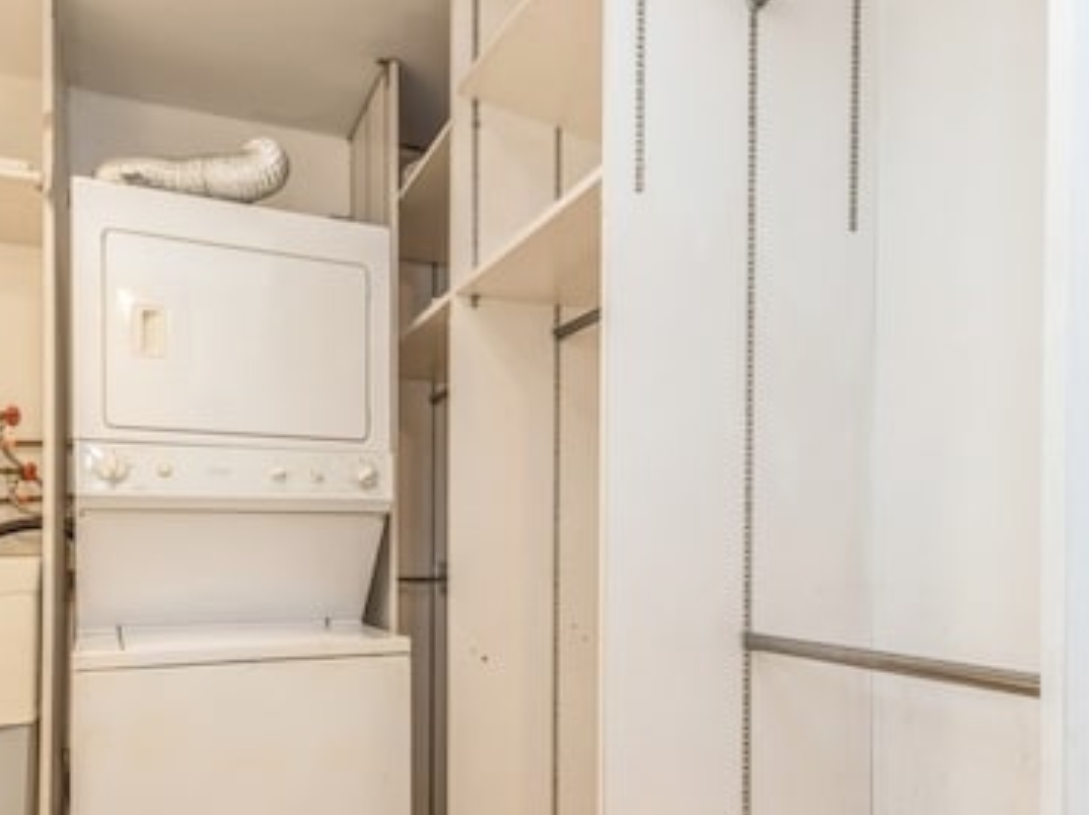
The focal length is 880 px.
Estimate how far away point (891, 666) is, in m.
1.153
